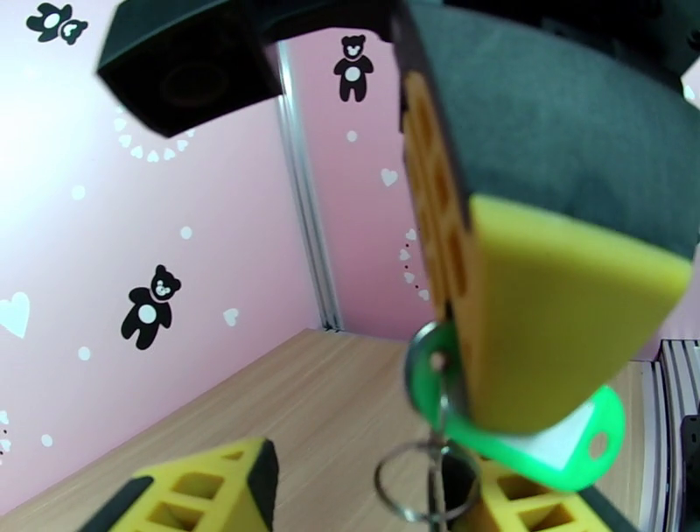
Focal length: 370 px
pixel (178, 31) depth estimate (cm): 5
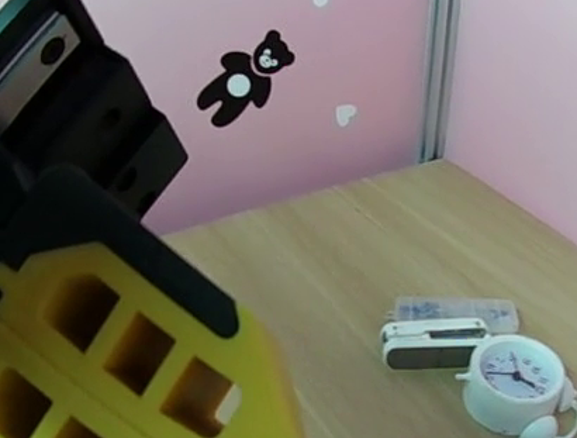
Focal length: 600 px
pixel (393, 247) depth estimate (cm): 70
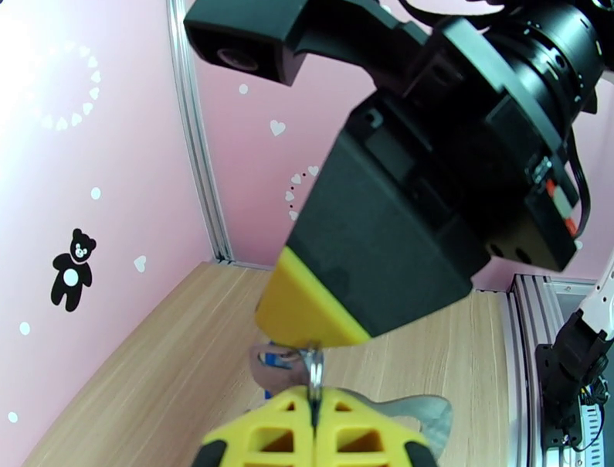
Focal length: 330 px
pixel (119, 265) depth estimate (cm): 57
